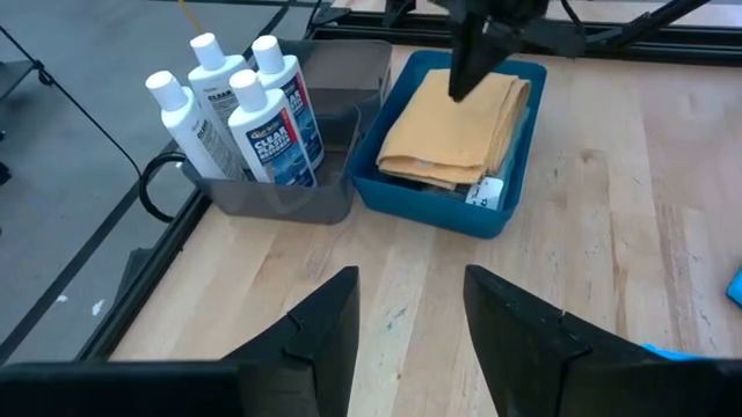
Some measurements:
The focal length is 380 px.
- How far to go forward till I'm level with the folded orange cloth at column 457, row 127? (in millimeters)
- Approximately 351 mm.
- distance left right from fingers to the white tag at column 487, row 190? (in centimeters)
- 11.4 cm right.
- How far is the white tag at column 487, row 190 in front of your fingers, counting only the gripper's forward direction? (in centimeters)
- Approximately 30.1 cm.
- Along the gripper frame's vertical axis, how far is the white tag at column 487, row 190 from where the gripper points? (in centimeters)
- 6.3 cm down.
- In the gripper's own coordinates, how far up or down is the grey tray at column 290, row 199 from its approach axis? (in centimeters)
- 7.6 cm down.
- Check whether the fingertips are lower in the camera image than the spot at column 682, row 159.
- Yes.
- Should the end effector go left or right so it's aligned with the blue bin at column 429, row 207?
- Right.
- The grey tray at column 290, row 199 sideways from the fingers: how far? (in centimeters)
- 10.6 cm left.
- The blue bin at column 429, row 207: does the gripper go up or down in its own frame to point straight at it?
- Down.
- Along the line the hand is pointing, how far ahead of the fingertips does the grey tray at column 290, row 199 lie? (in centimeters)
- Approximately 30.7 cm.
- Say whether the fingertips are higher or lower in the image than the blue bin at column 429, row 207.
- Lower.
